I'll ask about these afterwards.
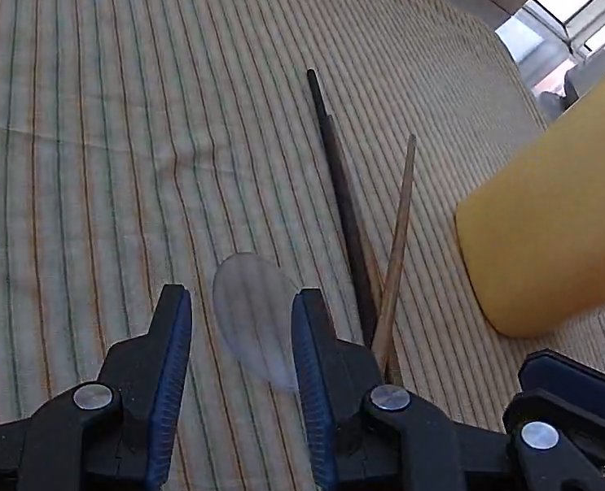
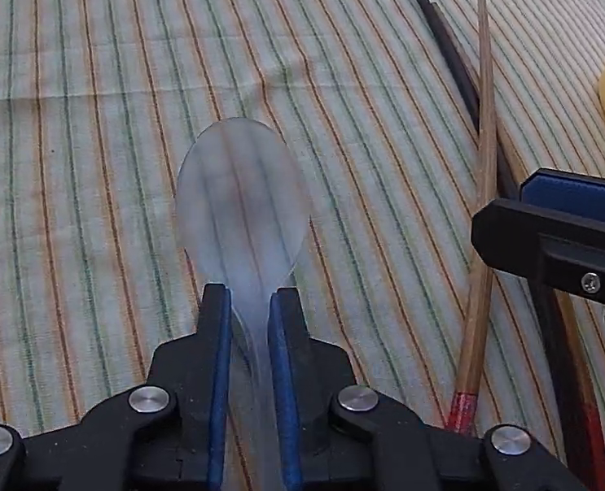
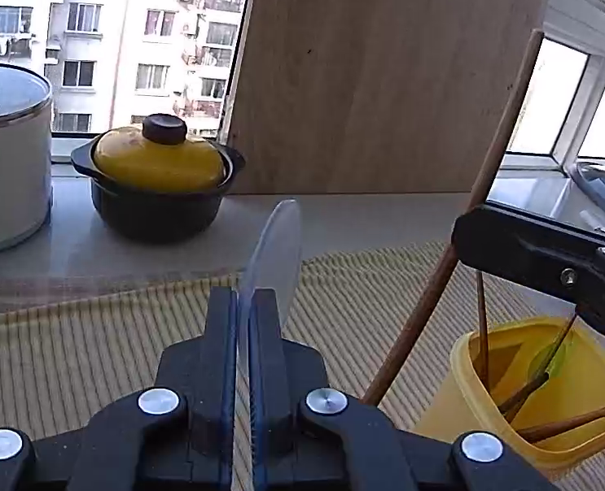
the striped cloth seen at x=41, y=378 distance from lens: 34.9cm
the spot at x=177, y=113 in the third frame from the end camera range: 20.0cm
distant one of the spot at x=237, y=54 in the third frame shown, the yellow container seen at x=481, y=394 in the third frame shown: the spot at x=237, y=54 in the third frame shown
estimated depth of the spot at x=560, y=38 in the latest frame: 91.4cm
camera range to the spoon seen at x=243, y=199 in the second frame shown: 14.1cm
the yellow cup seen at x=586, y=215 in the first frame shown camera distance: 21.4cm
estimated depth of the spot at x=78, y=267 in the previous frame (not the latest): 12.2cm
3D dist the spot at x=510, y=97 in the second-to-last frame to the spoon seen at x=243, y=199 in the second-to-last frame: 13.0cm
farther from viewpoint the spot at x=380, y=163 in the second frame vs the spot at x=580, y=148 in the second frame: the spot at x=580, y=148 in the second frame
